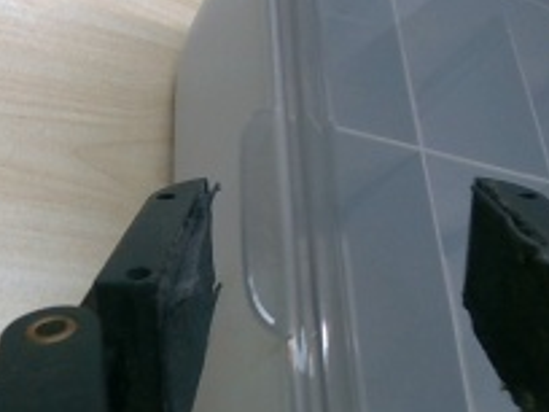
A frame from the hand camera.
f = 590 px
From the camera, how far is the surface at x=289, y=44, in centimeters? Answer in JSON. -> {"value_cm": 11.5}
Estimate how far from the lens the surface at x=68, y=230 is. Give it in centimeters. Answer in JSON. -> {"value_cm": 17.0}
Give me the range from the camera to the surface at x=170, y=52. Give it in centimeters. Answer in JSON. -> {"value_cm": 21.1}
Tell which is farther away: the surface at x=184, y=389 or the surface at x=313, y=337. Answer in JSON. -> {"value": "surface at x=313, y=337"}
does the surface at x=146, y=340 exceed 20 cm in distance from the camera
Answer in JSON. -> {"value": false}
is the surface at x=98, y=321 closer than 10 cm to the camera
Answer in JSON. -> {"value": true}
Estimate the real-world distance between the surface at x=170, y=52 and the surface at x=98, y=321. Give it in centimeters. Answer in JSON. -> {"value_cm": 15.6}
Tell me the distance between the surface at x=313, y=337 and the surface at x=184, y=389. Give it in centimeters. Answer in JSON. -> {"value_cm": 2.9}
